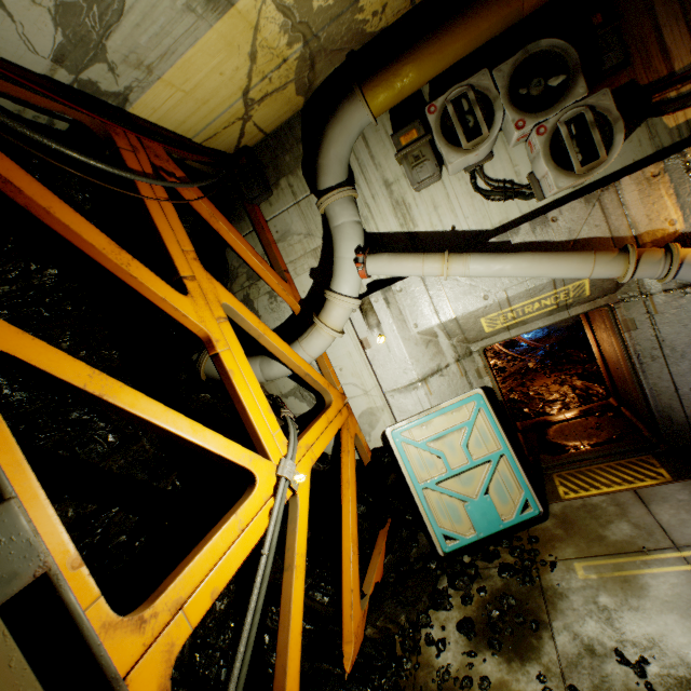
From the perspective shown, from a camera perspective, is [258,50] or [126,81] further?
[258,50]

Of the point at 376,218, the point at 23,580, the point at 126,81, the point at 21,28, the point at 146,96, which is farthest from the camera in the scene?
the point at 376,218

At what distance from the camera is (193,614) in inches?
105

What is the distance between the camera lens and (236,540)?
3258 millimetres

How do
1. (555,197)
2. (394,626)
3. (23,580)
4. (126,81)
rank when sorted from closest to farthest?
(23,580), (126,81), (394,626), (555,197)

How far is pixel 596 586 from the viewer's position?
12.7 feet

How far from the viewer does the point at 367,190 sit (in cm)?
549

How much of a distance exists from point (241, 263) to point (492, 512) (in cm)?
587

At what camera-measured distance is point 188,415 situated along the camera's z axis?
17.8 feet

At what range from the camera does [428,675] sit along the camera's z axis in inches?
148

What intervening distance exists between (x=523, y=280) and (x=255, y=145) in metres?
4.83

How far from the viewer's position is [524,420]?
7.70m

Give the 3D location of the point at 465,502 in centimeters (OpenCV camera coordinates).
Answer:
(176, 229, 505)

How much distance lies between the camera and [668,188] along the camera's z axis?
4.12 m

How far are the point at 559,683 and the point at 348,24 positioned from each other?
7443mm

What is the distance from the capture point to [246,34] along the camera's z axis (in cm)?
377

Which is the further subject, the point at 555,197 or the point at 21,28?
the point at 555,197

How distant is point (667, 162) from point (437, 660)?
6.31m

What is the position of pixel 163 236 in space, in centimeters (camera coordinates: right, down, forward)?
(-202, -121, 384)

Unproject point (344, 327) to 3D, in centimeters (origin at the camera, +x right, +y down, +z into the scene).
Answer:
(-1, -32, 614)

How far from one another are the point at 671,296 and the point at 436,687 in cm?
544

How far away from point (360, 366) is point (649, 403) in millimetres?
4461

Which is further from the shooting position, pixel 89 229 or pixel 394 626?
pixel 394 626
